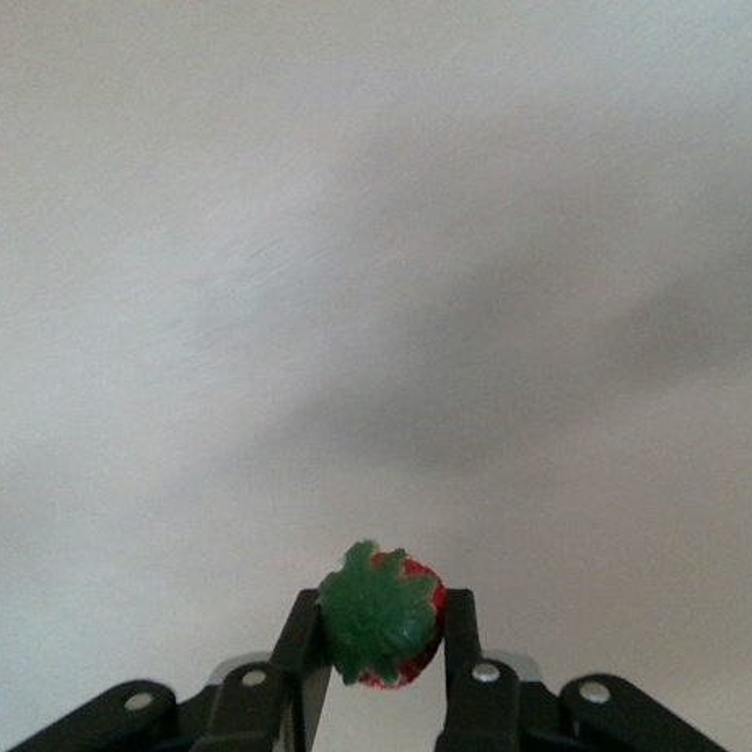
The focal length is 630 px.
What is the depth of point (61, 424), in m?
0.32
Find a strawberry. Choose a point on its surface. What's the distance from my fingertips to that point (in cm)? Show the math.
Where the fingertips would meet: at (385, 622), depth ~ 16.4 cm
Strawberry: at (381, 606), depth ~ 13.9 cm
Ahead = object depth - fingertip depth = 13.9 - 16.4 = -2.5 cm
Right of the fingertips ~ 0.1 cm
Down from the fingertips ~ -1.3 cm
Distance = sqrt(ahead**2 + right**2 + down**2) = sqrt((-2.5)**2 + 0.1**2 + (-1.3)**2) = 2.8 cm
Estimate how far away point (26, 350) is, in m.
0.30
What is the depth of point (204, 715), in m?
0.11
